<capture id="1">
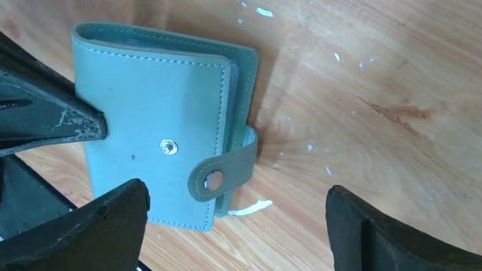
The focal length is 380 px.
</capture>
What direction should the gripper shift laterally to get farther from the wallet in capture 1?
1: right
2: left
1

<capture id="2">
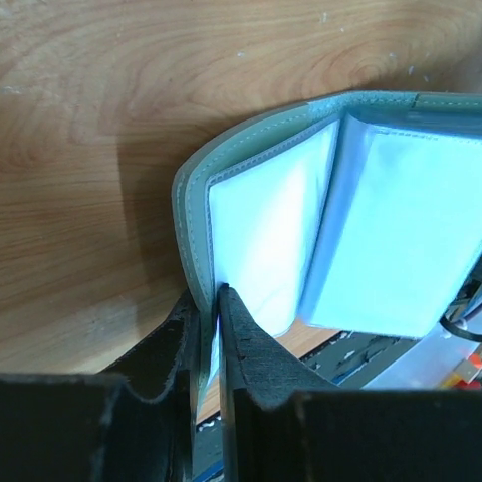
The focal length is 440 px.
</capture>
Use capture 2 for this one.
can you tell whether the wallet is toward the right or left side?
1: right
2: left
1

